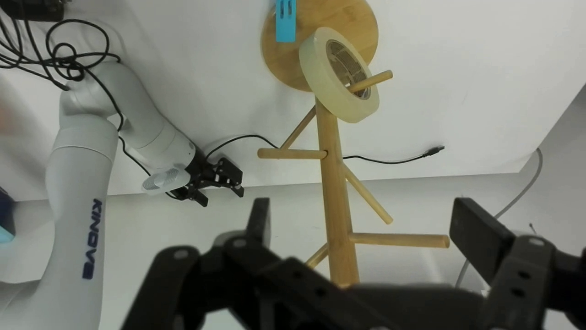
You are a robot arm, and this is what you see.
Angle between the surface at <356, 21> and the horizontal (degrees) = 2
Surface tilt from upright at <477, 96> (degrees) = 90
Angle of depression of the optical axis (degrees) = 39
